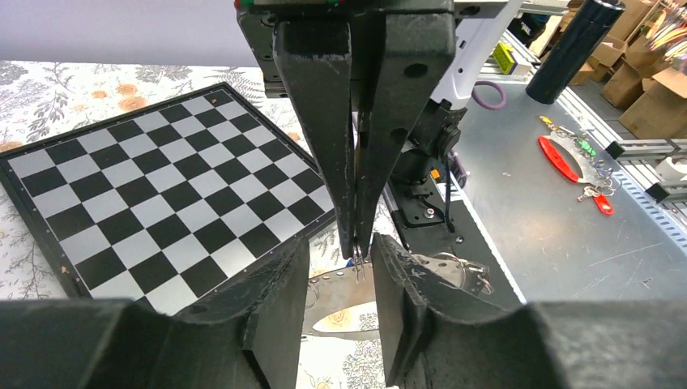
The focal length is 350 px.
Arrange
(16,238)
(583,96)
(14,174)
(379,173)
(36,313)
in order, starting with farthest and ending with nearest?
(583,96), (14,174), (16,238), (379,173), (36,313)

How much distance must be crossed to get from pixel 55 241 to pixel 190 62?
1.371 ft

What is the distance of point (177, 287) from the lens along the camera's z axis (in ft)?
1.144

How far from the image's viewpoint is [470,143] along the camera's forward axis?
0.625 metres

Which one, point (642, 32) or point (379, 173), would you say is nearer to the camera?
point (379, 173)

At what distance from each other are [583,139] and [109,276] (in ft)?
2.719

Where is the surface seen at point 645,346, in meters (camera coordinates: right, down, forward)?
(0.026, 0.013, 0.030)

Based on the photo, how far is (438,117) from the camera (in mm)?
411

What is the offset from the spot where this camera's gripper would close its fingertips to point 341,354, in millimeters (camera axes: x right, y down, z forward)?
(-2, 142, 208)

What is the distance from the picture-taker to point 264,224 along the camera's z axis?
41.5 cm

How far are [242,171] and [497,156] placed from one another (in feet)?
1.436

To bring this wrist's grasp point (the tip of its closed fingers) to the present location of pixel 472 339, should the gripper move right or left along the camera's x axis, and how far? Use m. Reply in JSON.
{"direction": "right", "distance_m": 0.018}

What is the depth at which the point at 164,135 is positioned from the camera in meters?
0.476

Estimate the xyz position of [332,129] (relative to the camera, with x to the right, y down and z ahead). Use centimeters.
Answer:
(-0.5, -2.5, 12.6)

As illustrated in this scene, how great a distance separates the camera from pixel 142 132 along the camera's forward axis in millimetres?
473

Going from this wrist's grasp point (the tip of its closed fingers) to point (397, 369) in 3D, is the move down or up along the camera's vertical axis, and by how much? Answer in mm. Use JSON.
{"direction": "down", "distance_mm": 29}

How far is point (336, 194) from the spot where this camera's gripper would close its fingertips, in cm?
2.1

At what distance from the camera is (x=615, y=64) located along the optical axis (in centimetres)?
279.8

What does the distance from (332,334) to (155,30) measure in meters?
0.576

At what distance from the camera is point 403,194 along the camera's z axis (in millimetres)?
505

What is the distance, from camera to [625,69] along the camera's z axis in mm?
2617

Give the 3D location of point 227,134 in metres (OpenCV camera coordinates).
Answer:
(-0.169, -0.091, 0.499)

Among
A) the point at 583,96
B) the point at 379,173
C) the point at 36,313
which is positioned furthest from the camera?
the point at 583,96

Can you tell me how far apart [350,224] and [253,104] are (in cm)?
48.1

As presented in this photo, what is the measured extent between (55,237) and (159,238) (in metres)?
0.100

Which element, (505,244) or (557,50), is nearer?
(505,244)

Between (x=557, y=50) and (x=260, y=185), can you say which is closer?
(x=260, y=185)
